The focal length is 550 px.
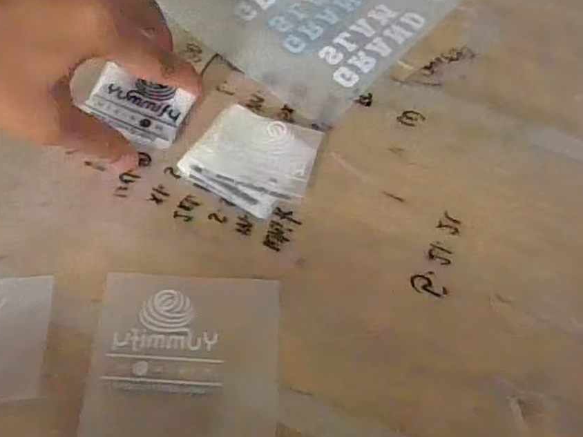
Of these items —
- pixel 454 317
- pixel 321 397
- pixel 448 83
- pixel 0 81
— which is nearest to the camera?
pixel 0 81

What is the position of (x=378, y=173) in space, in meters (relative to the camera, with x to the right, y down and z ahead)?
(0.048, -0.025, 0.309)

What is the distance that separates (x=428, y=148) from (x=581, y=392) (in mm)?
146

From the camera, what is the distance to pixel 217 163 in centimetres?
29.2

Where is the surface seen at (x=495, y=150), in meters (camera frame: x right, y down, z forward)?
(0.117, -0.039, 0.323)

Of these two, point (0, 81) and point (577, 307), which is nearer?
point (0, 81)

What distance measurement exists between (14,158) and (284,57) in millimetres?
171

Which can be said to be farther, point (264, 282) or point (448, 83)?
point (448, 83)

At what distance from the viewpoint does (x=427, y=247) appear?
289mm

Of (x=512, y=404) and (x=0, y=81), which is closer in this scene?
(x=0, y=81)

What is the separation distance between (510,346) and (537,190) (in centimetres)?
9.7

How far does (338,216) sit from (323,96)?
0.269 feet

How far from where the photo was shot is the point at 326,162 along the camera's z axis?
30.7 cm

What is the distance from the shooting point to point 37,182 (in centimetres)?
28.9

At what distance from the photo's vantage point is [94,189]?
28.9 centimetres

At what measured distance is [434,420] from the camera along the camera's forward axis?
247 mm

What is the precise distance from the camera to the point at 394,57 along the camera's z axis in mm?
355

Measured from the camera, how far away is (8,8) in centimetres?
21.2

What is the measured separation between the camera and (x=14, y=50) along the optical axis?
21.7cm

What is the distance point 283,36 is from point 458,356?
0.720 feet

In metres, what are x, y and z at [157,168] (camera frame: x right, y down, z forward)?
(-0.074, -0.028, 0.298)

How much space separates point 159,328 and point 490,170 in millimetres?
202

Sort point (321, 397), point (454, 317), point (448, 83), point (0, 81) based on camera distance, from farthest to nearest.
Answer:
point (448, 83)
point (454, 317)
point (321, 397)
point (0, 81)
